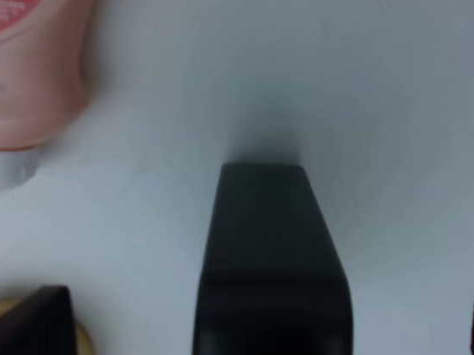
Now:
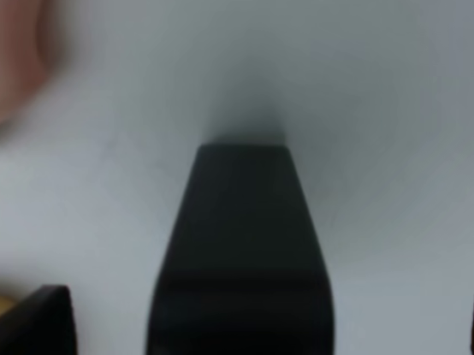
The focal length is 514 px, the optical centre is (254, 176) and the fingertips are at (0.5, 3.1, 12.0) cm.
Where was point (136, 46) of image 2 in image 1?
[168, 75]
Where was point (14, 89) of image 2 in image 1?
[59, 111]
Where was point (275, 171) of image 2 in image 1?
[292, 187]
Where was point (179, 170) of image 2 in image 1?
[204, 187]
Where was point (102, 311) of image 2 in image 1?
[128, 319]
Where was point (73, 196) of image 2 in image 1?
[106, 210]
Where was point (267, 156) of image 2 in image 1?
[284, 175]
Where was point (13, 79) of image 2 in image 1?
[62, 103]
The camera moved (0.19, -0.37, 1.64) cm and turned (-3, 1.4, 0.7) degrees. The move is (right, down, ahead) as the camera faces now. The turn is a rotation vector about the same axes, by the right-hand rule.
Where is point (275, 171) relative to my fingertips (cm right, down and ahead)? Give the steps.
Same point in image 1: (292, 187)
Lens distortion: small
Without the rotation = (292, 187) rotated by (3, -1.4, -0.7) degrees = (279, 160)
Parallax in y = 160 - 171 = -11 px
Pixels from centre = 160 - 176 = -16 px
Depth = (focal length × move down - pixels from centre × move ahead) / parallax = (514 × (-0.37) - (-16) × 1.64) / (-11) = (-190.18 - (-26.24)) / (-11) = -163.94 / (-11) = 14.9 cm
Right of the camera = (x - centre x) × depth / focal length = (275 - 254) × 14.9 / 514 = 0.6 cm
Down from the camera = (y - centre y) × depth / focal length = (171 - 176) × 14.9 / 514 = -0.1 cm
Offset = (right, down, depth) - fingertips = (0.6, -0.1, 14.9) - (0.5, 3.1, 12.0) = (0.1, -3.2, 2.9) cm
Would closing now pinch that exact spot? no
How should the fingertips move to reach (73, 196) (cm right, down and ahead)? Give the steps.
Same point in image 1: (106, 210)
Lens distortion: small
Without the rotation = (106, 210) rotated by (3, -1.4, -0.7) degrees = (93, 185)
Parallax in x = 93 - 73 = 20 px
Pixels from centre = 93 - 254 = -161 px
Depth = (focal length × move right - pixels from centre × move ahead) / parallax = (514 × 0.19 - (-161) × 1.64) / 20 = (97.66 - (-264.04)) / 20 = 361.7 / 20 = 18.1 cm
Right of the camera = (x - centre x) × depth / focal length = (73 - 254) × 18.1 / 514 = -6.4 cm
Down from the camera = (y - centre y) × depth / focal length = (196 - 176) × 18.1 / 514 = 0.7 cm
Offset = (right, down, depth) - fingertips = (-6.4, 0.7, 18.1) - (0.5, 3.1, 12.0) = (-6.9, -2.4, 6.1) cm
Would closing now pinch that exact spot? no
